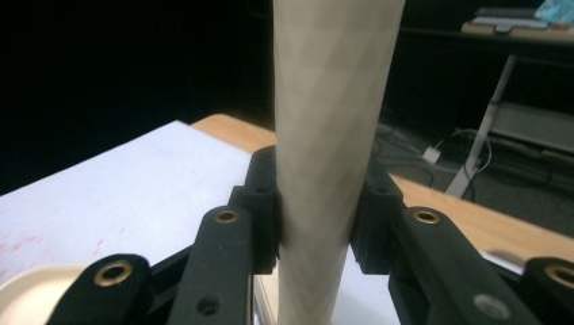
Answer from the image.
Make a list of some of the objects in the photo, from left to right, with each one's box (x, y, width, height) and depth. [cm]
1. beige plate: [0, 267, 85, 58]; 26.0 cm
2. white board: [0, 122, 250, 164]; 38.2 cm
3. white power adapter: [422, 146, 19, 18]; 157.8 cm
4. stack of books: [462, 7, 112, 35]; 89.5 cm

